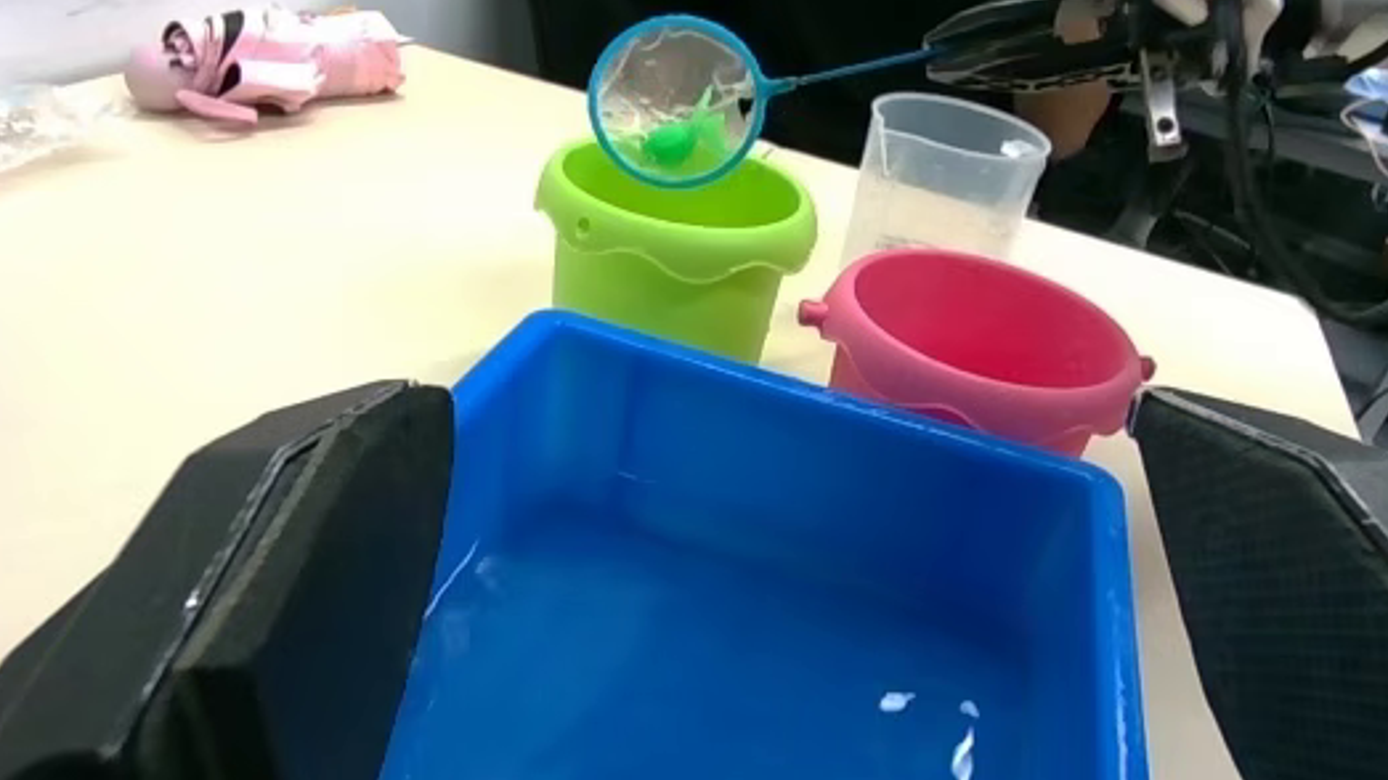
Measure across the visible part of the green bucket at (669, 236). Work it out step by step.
True span ≈ 9.9 cm
Edges: (537, 198), (792, 272)
Span in pixels = √((792 − 537)² + (272 − 198)²) = 266 px
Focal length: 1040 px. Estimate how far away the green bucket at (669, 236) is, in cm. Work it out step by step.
Distance = focal length × true span ÷ span in pixels = 1040 × 9.9 ÷ 266 = 38.7 cm
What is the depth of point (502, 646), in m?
0.284
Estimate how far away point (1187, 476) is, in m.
0.091
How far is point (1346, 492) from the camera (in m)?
0.070
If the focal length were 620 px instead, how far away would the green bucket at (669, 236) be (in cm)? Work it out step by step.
Distance = focal length × true span ÷ span in pixels = 620 × 9.9 ÷ 266 = 23.1 cm
